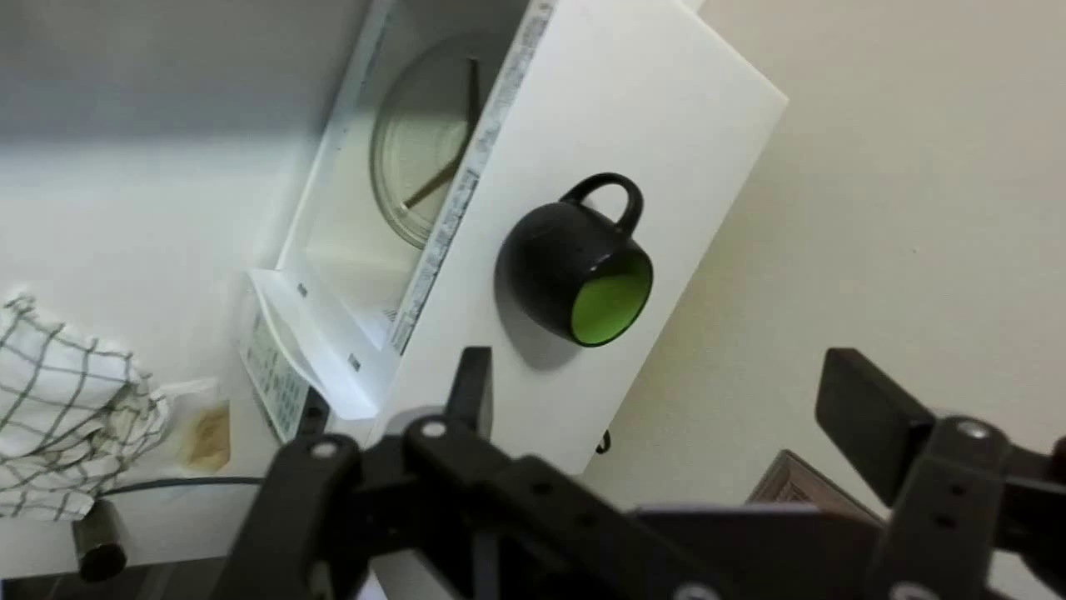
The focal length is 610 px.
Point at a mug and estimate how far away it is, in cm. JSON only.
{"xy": [571, 263], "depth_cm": 46.7}
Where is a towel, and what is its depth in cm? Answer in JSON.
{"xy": [83, 407], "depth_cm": 64.7}
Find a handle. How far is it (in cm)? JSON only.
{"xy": [601, 180], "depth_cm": 52.8}
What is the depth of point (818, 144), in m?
0.736
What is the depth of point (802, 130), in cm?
75.2
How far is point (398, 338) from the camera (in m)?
0.540
